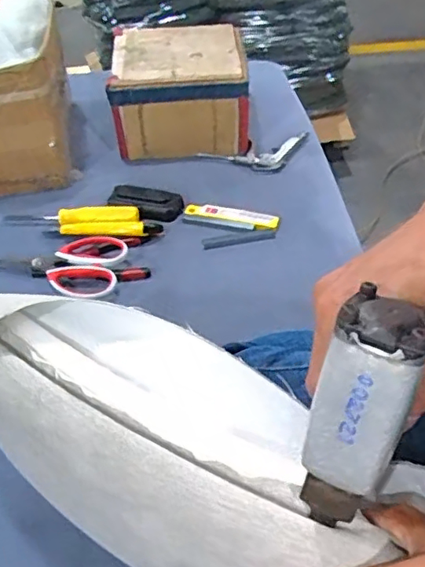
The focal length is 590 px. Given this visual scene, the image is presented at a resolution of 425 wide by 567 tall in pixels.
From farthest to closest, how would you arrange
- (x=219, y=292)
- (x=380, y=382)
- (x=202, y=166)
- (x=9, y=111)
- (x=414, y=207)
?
(x=414, y=207) → (x=202, y=166) → (x=9, y=111) → (x=219, y=292) → (x=380, y=382)

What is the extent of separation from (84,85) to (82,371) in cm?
92.4

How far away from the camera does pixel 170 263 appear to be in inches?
30.88

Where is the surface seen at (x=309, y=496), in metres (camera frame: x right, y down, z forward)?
(0.053, 0.116, 0.314)

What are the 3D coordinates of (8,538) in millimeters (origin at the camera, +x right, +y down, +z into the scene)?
(-183, 229, 515)

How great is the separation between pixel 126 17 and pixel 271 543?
7.026 feet

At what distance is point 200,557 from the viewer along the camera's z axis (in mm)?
370

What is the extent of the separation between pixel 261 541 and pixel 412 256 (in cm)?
17.7

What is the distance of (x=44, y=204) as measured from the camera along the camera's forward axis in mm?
897

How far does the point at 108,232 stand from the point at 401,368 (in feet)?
2.021

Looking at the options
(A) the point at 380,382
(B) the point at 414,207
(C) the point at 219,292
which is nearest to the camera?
(A) the point at 380,382

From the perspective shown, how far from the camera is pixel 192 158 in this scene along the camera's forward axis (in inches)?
38.00

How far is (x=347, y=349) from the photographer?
255mm

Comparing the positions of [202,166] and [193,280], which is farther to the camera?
[202,166]

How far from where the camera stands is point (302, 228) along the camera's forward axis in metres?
0.817

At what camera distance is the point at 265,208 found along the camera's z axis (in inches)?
33.27

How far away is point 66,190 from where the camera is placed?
3.052 feet

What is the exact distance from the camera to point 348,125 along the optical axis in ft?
7.609

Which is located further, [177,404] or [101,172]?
[101,172]

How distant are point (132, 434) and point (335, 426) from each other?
0.447ft

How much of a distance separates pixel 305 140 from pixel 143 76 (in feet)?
0.927

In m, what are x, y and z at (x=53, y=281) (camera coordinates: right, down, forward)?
(-0.202, -0.002, 0.739)

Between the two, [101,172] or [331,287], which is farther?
[101,172]
